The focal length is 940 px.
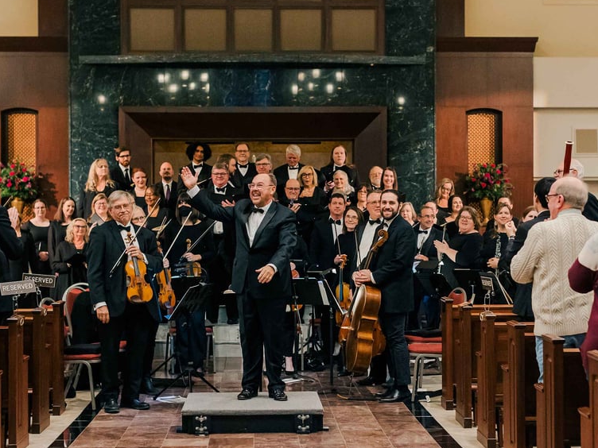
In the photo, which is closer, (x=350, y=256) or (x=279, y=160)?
(x=350, y=256)

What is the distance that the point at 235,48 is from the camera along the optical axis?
1271 cm

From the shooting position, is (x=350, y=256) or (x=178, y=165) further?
(x=178, y=165)

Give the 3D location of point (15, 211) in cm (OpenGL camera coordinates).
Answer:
(-246, 11, -808)

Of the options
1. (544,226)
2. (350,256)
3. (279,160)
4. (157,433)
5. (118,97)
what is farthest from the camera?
(279,160)

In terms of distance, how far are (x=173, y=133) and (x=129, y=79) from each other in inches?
41.9

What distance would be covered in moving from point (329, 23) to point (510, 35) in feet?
9.75

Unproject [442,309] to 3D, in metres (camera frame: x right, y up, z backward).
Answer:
(1.15, -0.68, -7.52)

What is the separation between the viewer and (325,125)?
43.3 ft

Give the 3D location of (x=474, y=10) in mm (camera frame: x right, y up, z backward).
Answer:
(2614, 3183, -13945)

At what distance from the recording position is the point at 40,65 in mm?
12898

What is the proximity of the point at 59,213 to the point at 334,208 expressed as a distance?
292cm

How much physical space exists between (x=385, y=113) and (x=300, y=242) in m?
4.44

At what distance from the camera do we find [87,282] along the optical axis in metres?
7.22

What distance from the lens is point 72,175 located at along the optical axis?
493 inches

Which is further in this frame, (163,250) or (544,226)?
(163,250)

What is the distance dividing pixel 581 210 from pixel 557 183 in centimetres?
26

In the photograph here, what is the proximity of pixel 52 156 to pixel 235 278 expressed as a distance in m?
6.91

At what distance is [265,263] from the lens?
273 inches

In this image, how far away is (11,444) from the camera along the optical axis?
588 centimetres

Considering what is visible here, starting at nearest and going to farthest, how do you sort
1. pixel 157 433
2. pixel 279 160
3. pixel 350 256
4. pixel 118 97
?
pixel 157 433
pixel 350 256
pixel 118 97
pixel 279 160

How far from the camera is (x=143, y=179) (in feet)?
32.1

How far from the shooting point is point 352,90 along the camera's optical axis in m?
12.8
